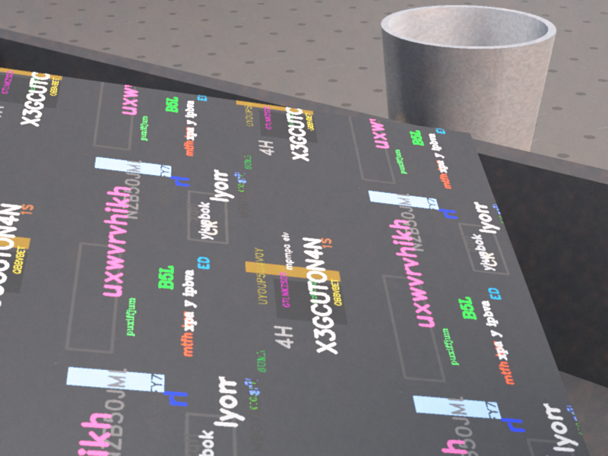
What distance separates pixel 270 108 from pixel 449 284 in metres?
0.08

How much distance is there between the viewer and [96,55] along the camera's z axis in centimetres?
44.5

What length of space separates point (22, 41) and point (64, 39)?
297 millimetres

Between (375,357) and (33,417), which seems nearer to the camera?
(33,417)

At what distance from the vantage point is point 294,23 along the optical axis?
31.44 inches

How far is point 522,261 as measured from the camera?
0.34 m

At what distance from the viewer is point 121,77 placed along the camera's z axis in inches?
16.97

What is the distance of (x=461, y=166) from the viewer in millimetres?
274

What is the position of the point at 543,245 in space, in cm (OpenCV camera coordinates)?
(8.0, 0.6, 33.5)

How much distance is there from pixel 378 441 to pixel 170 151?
96 millimetres

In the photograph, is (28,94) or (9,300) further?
(28,94)

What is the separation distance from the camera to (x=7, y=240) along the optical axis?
0.701 ft

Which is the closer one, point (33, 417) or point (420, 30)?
point (33, 417)

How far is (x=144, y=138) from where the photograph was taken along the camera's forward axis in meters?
0.25

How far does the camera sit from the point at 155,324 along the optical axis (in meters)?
0.20

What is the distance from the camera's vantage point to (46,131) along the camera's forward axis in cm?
24.7

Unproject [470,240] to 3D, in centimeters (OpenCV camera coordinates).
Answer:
(4.1, 0.3, 24.9)

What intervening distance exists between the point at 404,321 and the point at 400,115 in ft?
0.65

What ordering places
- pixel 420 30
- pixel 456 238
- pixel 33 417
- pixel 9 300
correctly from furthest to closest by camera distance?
pixel 420 30 > pixel 456 238 > pixel 9 300 > pixel 33 417

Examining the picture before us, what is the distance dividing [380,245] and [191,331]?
57mm

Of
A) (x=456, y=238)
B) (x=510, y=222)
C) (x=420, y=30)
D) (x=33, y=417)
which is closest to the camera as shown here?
(x=33, y=417)

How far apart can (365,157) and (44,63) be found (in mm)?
241

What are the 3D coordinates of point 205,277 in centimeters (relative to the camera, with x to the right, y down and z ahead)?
(-2.1, 1.1, 21.8)
